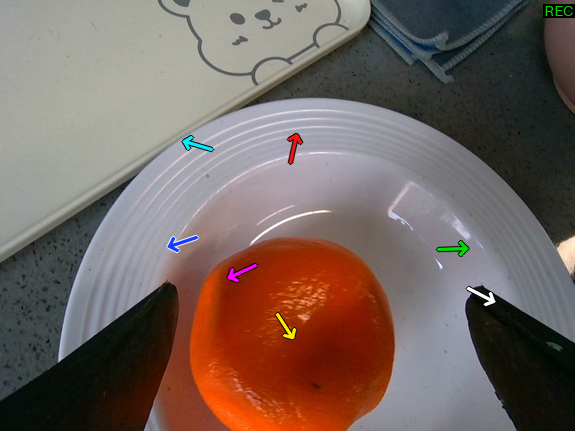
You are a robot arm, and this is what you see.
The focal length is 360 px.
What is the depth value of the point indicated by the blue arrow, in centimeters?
14.4
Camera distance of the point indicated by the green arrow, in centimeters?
17.4
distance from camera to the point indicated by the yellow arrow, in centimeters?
10.3
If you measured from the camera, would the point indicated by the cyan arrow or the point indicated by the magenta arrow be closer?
point indicated by the magenta arrow
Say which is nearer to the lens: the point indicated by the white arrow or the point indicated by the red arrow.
point indicated by the white arrow
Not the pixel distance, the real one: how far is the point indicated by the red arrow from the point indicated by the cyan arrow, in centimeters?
5.2
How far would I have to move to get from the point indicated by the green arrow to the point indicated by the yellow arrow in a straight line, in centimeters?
11.3
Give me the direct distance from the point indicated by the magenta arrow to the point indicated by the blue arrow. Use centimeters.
4.1
